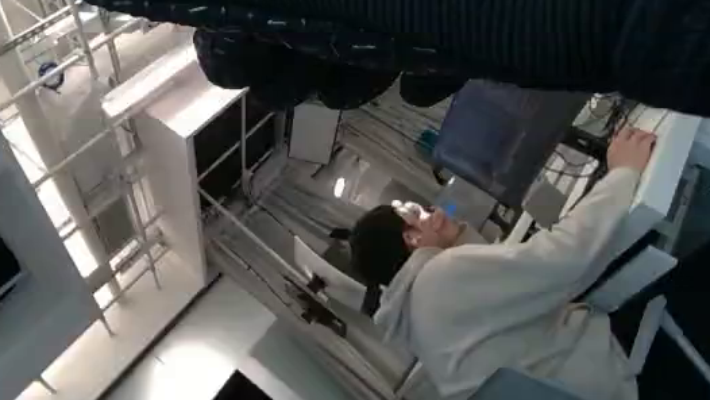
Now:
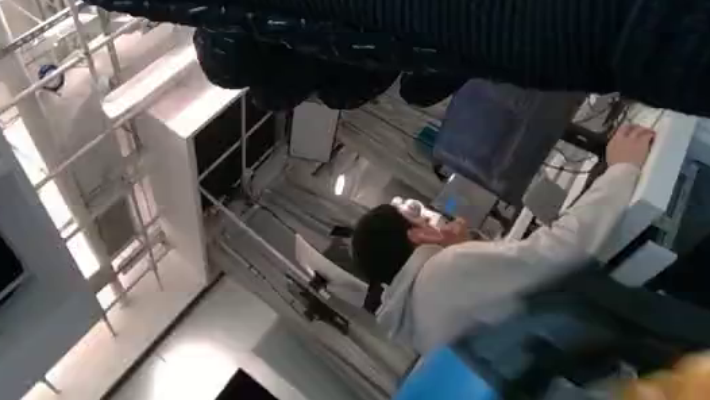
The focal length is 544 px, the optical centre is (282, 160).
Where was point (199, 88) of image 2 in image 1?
[199, 88]
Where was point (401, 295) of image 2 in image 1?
[399, 297]
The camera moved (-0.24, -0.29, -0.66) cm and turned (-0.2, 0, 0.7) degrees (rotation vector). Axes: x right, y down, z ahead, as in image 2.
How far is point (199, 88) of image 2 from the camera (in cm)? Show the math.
Same point in image 1: (199, 88)
Lens distortion: small
Without the rotation = (199, 88) rotated by (0.2, 0, -0.7) degrees = (198, 87)
Parallax in x = 198 - 199 = -1 px, too small to triangulate
Depth ≈ 351.5 cm
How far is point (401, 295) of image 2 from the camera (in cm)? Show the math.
Same point in image 1: (399, 297)
Lens distortion: small
Without the rotation = (399, 297) rotated by (0.2, 0, -0.7) degrees = (401, 294)
Parallax in y = 294 - 295 = -1 px, too small to triangulate
Depth ≈ 127.3 cm
